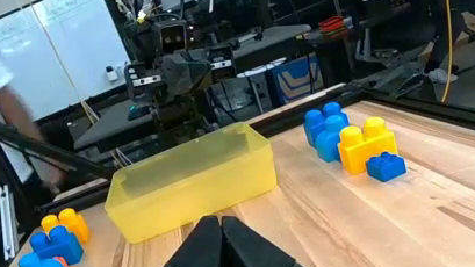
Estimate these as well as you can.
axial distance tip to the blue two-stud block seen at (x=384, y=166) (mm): 329
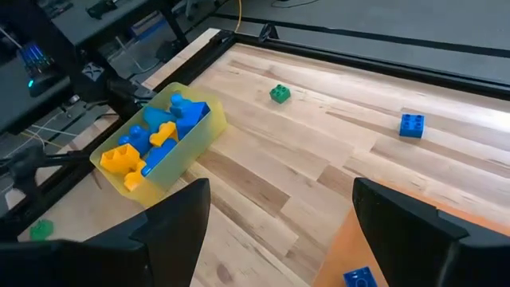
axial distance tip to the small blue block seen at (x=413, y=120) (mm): 310
